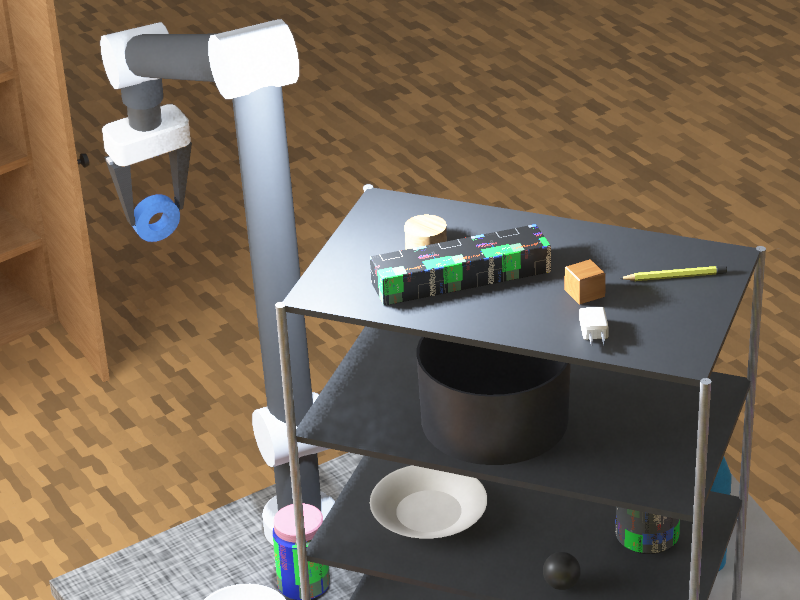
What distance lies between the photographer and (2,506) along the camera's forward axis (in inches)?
146.48

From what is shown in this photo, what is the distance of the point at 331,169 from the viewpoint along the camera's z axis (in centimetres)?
471.0

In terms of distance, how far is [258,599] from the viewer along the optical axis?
8.365 feet

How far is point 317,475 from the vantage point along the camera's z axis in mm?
2614

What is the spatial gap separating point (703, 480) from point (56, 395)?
217.2 cm

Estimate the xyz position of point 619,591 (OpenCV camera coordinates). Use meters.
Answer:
(0.249, 0.330, 2.277)

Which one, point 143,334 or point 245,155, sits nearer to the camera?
point 245,155

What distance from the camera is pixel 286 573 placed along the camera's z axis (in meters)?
2.535

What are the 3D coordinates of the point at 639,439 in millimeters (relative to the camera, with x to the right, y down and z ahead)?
(265, 154, 2222)

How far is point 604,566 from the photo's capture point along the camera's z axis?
231.3 cm

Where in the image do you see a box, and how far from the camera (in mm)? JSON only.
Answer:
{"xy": [460, 264], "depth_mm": 2146}

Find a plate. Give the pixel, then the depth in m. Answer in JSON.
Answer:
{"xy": [427, 502], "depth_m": 2.416}

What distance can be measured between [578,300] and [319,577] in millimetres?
615

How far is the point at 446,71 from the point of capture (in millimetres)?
5100

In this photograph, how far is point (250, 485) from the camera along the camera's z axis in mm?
3743

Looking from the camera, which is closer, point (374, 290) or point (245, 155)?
point (374, 290)

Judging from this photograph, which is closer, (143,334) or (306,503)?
(306,503)

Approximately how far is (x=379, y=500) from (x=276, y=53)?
0.546m

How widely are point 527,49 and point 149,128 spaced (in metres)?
2.496
